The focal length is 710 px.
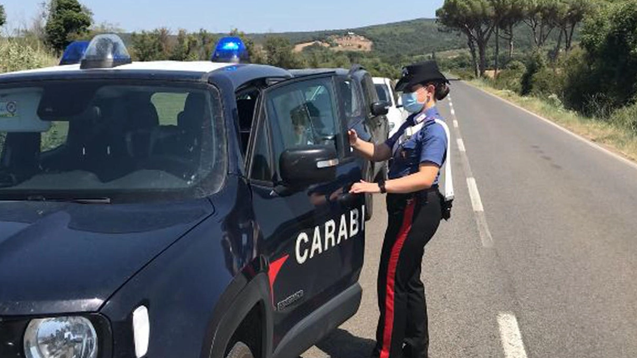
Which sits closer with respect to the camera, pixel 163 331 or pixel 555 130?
pixel 163 331

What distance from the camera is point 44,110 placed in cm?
342

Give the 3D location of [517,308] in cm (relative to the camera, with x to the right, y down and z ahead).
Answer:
(161, 105, 577)

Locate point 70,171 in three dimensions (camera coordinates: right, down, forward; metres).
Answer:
(-1.10, -0.03, 3.16)

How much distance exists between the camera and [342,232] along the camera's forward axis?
13.5 ft

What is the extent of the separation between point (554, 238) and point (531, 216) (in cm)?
135

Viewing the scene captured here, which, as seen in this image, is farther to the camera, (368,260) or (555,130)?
(555,130)

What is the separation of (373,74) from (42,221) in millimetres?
33087

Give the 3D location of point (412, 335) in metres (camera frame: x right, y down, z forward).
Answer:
(0.58, 0.97, 4.42)

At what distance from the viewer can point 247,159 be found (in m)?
3.30

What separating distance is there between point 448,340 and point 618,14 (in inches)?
1295

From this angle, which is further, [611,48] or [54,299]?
[611,48]

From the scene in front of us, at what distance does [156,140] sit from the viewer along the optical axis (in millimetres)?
3286

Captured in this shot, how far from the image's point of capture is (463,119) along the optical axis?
2813 centimetres

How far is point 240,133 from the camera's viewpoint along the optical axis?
335 centimetres

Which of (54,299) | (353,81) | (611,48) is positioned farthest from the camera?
(611,48)

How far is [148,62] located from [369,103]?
5149 millimetres

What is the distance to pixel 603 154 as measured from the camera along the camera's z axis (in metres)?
18.1

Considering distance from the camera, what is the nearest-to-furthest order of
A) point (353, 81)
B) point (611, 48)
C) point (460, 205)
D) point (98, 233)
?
point (98, 233)
point (353, 81)
point (460, 205)
point (611, 48)

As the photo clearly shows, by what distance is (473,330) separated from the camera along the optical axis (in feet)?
17.2

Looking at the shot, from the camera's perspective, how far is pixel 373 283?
6.44m

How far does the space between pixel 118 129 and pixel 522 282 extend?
14.5 ft

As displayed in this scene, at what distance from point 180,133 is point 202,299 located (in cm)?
107
